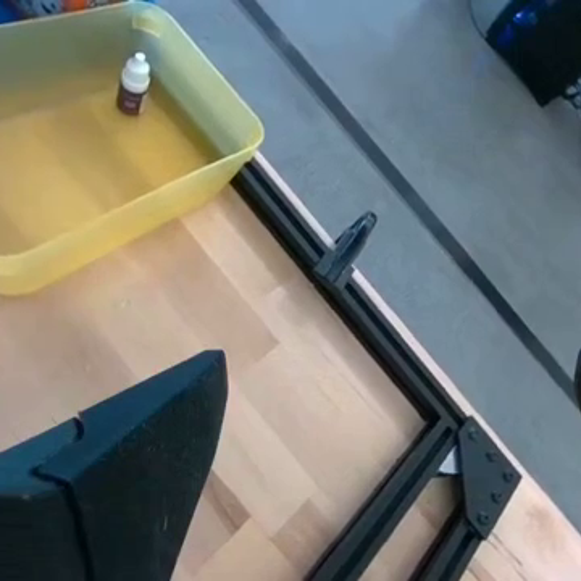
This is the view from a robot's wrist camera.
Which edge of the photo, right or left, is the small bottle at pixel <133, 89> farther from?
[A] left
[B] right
B
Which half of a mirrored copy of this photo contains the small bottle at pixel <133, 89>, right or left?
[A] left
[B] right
B
